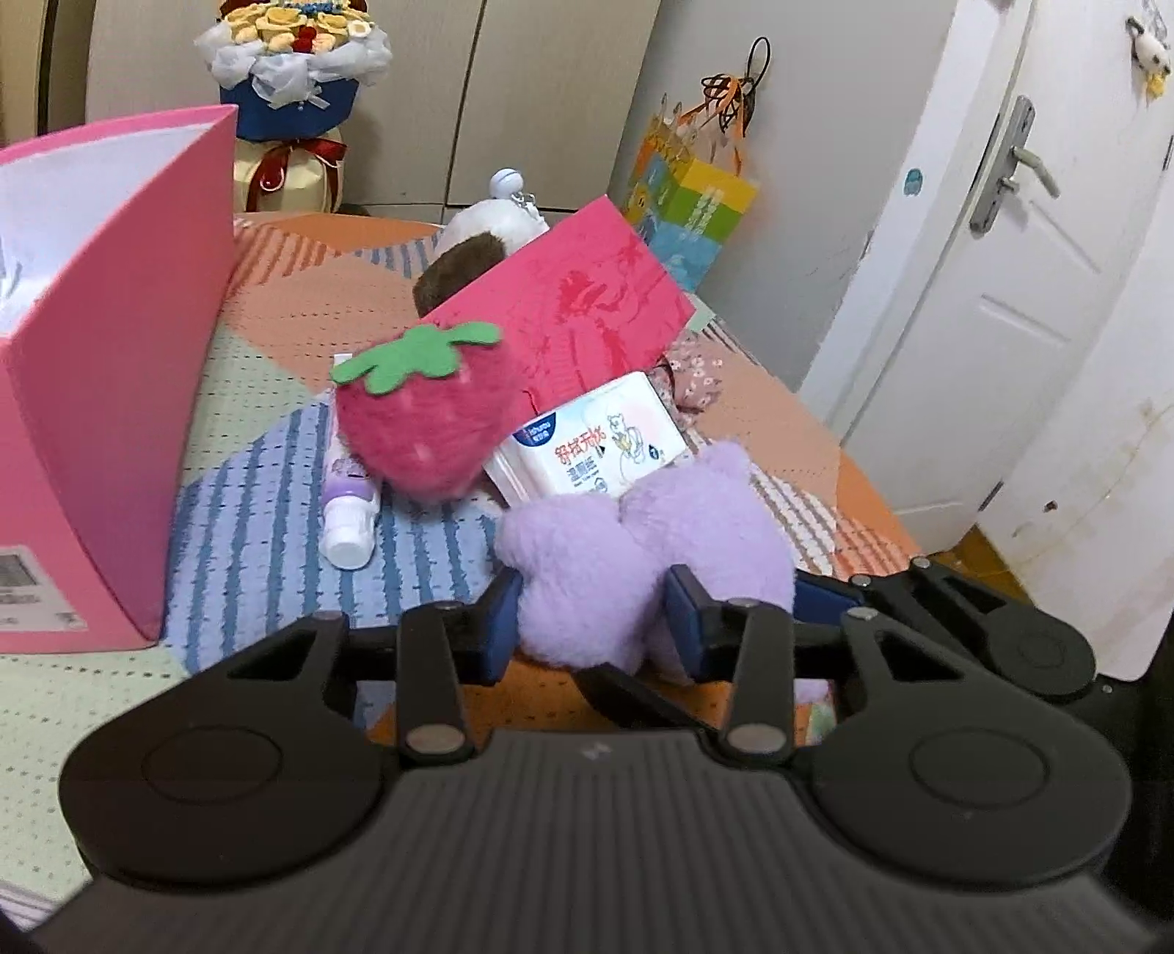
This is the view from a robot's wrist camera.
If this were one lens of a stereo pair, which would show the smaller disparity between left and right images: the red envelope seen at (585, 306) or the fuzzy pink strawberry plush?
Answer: the red envelope
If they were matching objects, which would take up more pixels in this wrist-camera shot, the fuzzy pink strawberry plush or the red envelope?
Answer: the fuzzy pink strawberry plush
